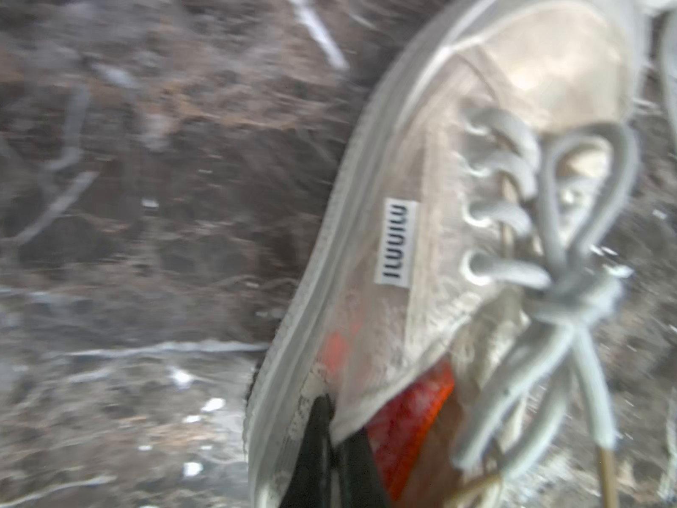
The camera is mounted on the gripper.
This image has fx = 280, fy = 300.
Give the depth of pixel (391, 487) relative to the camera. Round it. Somewhere near 8 cm.
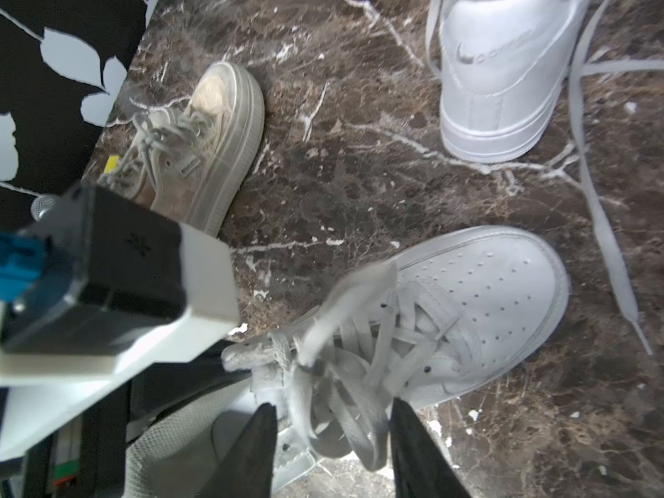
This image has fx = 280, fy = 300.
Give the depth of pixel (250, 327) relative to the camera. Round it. Somewhere near 28 cm.
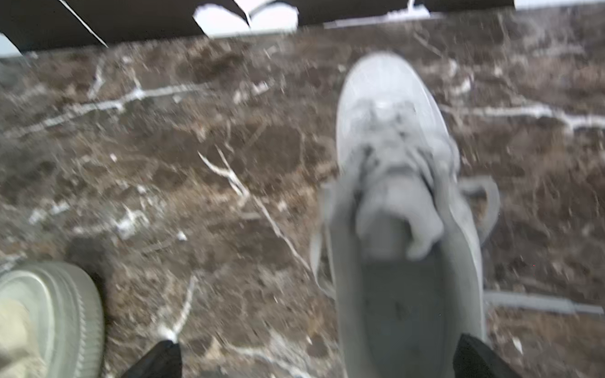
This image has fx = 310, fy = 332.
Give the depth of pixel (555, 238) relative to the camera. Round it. Somewhere near 24 cm.
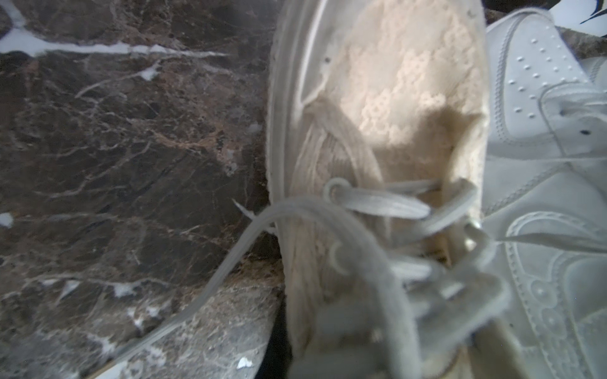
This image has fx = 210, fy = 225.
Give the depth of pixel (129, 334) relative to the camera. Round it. Somewhere near 11 cm.
